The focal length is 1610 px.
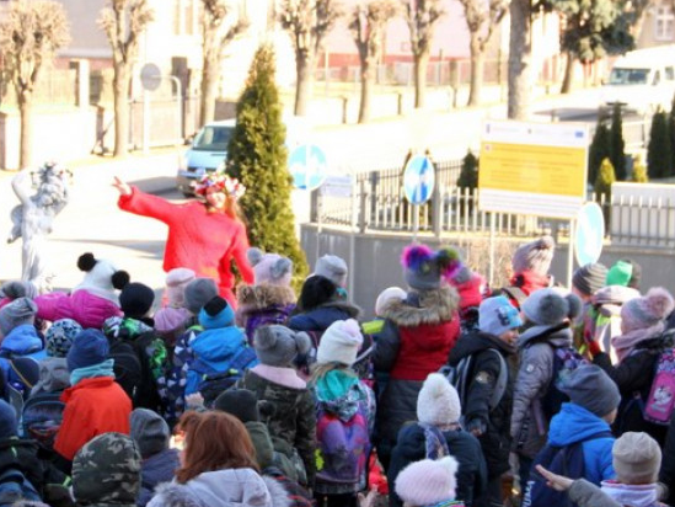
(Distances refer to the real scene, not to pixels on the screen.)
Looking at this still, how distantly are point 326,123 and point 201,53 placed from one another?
5287 millimetres

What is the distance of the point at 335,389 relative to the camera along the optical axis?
807cm

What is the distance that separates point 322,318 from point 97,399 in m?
1.85

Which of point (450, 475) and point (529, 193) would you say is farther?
point (529, 193)

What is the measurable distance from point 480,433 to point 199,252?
13.7ft

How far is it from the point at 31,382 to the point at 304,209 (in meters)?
22.6

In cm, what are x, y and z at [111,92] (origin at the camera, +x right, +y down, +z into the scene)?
(-596, -423, 4237)

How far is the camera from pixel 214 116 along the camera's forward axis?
45943mm

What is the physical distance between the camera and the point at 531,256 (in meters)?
10.4

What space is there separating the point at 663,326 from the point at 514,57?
81.6 feet

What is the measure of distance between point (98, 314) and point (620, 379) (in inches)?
117

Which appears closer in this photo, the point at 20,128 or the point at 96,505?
the point at 96,505

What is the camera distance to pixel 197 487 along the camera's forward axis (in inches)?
216

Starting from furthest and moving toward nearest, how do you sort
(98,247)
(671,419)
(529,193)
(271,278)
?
(98,247) > (529,193) > (271,278) > (671,419)

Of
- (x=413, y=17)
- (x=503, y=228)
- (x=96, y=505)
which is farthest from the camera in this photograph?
(x=413, y=17)

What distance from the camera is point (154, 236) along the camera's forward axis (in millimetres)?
30020

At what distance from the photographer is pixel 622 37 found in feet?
111

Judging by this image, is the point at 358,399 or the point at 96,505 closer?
the point at 96,505

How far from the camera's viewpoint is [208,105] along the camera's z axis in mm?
44945

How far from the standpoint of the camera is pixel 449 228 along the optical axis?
2162cm

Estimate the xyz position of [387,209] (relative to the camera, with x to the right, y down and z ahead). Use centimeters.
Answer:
(68, -59, 2184)

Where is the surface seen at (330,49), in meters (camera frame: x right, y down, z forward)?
(-0.33, -8.79, 69.92)

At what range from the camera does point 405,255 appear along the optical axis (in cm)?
940
